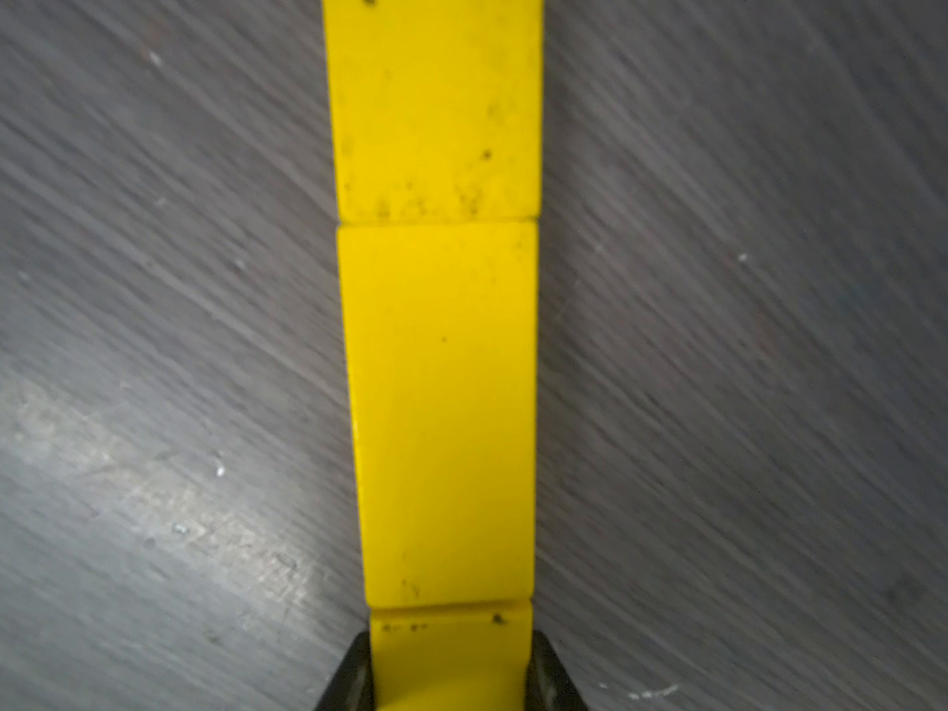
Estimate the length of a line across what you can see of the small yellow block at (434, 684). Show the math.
Actual size ≈ 2.7 cm
Edges: (375, 687), (524, 680)
Size in pixels = √((524 − 375)² + (687 − 680)²) = 149 px
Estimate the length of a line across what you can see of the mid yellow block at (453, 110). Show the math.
Actual size ≈ 3.0 cm
Edges: (331, 110), (540, 110)
Size in pixels = 540 − 331 = 209 px
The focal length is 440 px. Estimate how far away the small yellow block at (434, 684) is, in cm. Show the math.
Depth = focal length × actual size / size in pixels = 440 × 2.7 / 149 = 8.0 cm
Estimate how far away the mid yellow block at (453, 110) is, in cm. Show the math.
Depth = focal length × actual size / size in pixels = 440 × 3.0 / 209 = 6.3 cm
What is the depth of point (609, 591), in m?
0.10
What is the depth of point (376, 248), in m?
0.07
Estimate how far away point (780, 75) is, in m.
0.08
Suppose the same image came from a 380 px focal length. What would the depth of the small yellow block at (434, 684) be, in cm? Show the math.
Depth = focal length × actual size / size in pixels = 380 × 2.7 / 149 = 6.9 cm
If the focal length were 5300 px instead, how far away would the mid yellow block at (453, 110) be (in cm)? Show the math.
Depth = focal length × actual size / size in pixels = 5300 × 3.0 / 209 = 76.1 cm
